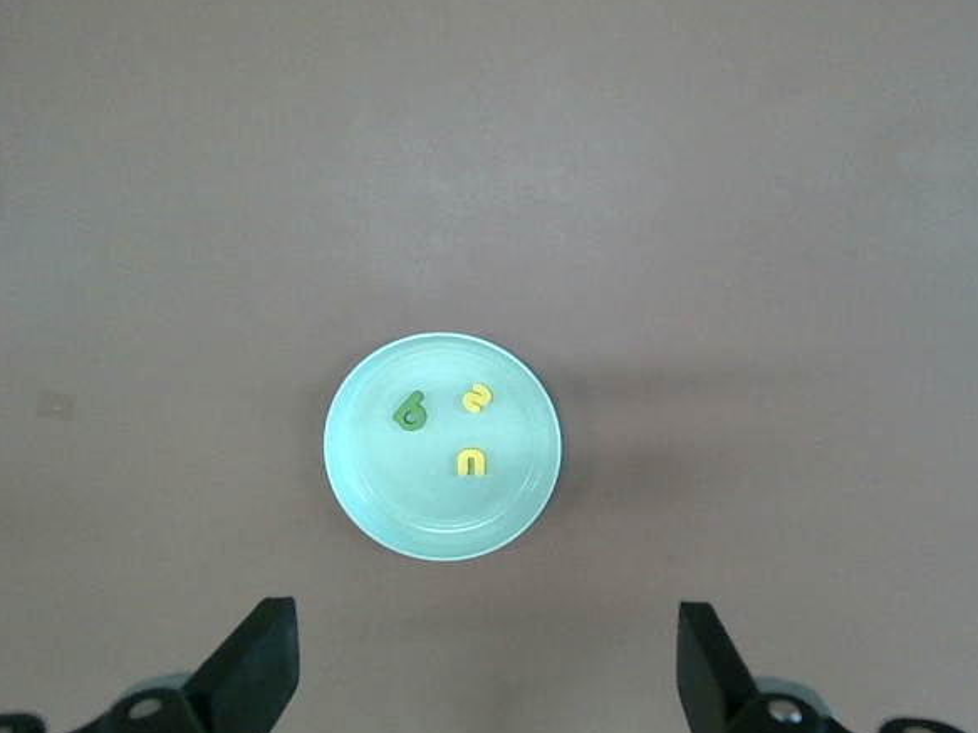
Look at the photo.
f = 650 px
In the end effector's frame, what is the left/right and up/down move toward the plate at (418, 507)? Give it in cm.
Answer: Go 9.1cm left and 9.7cm down.
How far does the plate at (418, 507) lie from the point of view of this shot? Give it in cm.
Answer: 57.4cm or so.
